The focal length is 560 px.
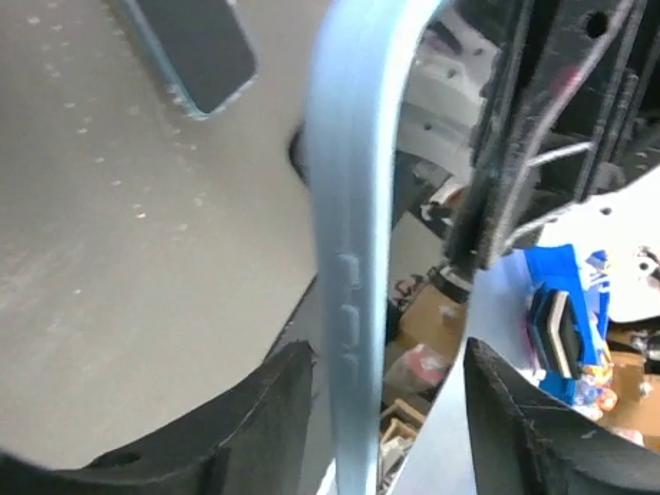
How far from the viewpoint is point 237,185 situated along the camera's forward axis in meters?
0.381

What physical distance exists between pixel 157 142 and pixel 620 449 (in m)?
0.304

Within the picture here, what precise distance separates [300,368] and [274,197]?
28.9 cm

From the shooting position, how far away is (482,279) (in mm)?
735

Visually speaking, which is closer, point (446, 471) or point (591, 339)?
point (446, 471)

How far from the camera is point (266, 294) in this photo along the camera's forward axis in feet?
1.313

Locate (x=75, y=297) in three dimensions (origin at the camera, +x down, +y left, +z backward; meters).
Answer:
(0.025, 0.125, -0.286)

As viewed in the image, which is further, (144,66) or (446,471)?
(446,471)

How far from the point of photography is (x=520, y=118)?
0.158 m

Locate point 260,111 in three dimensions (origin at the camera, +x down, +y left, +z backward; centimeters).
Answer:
(-9.4, 4.7, -40.1)

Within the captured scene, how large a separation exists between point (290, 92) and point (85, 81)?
165mm

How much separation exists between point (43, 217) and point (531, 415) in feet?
0.835

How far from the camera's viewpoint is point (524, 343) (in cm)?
88.0

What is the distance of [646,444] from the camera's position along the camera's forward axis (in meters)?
3.638

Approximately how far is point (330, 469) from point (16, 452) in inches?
9.83

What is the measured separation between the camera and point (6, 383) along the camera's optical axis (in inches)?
10.16

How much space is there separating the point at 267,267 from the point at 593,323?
0.757m

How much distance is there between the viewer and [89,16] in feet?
0.982

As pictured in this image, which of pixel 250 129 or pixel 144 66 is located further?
pixel 250 129

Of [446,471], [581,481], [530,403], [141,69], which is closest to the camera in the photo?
[581,481]

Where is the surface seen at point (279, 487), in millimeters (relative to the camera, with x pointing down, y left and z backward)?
(46, 10, -106)

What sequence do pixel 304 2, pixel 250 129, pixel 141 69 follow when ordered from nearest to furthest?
pixel 141 69
pixel 250 129
pixel 304 2

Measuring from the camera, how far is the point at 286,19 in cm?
42.7
